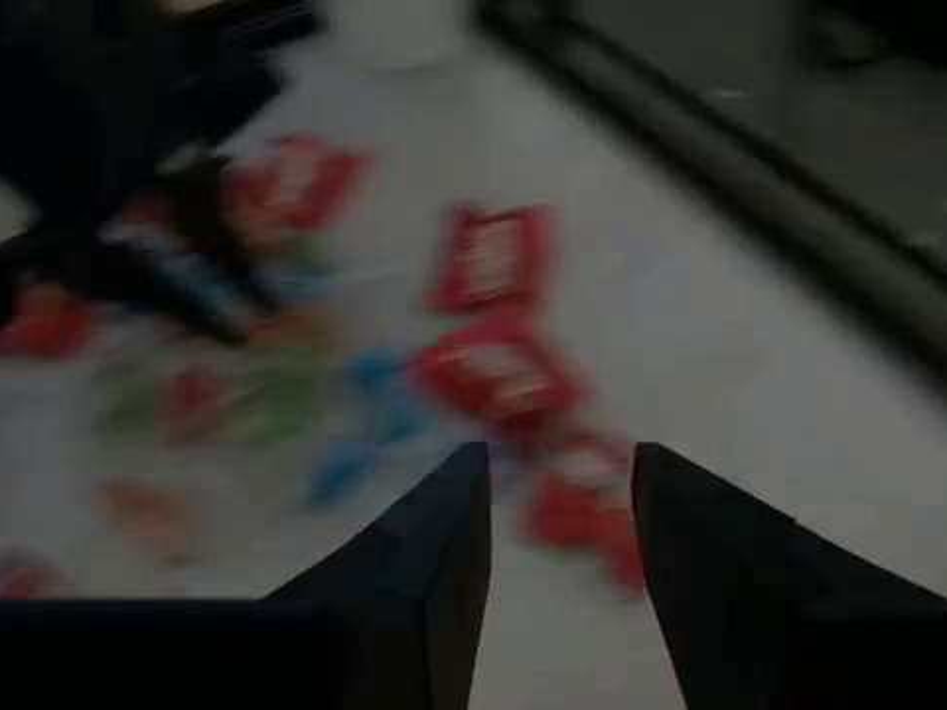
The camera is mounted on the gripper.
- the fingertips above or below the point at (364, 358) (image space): below
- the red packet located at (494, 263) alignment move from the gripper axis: left 1.9 cm and down 2.6 cm
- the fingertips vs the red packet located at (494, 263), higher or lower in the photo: lower
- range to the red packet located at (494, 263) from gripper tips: 28.4 cm
